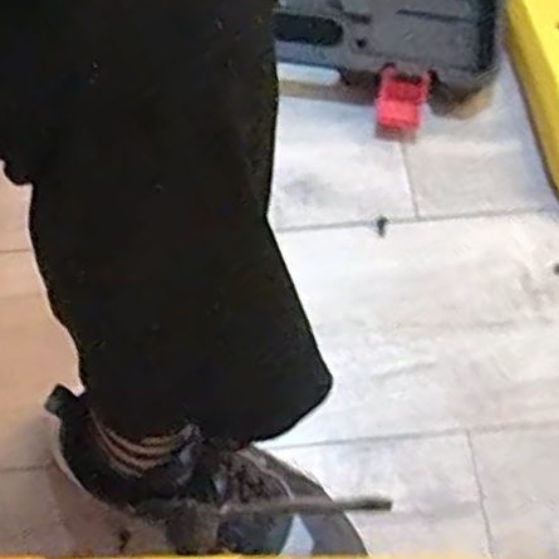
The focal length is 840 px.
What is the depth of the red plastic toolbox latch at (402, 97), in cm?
79.8
